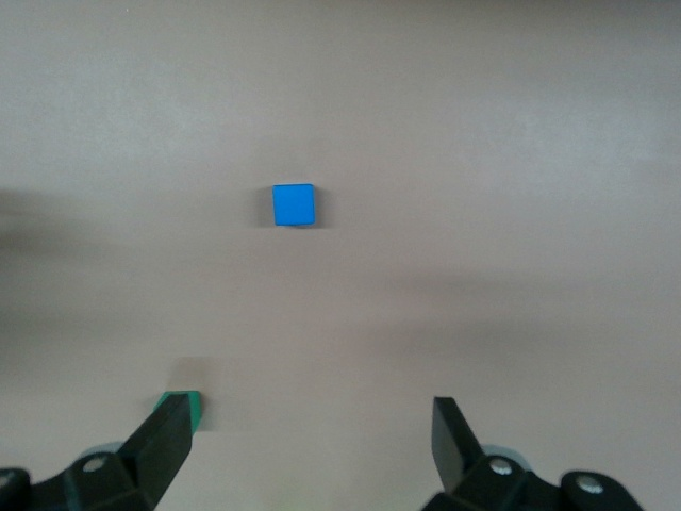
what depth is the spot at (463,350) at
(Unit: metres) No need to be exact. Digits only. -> 0.62
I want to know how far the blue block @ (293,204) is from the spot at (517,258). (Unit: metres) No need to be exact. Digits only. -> 0.34
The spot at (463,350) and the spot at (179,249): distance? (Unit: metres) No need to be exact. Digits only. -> 0.44
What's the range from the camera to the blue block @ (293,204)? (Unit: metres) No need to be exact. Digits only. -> 0.51
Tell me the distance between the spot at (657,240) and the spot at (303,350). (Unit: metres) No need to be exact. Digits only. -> 0.55
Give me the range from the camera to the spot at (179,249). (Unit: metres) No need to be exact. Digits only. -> 0.56
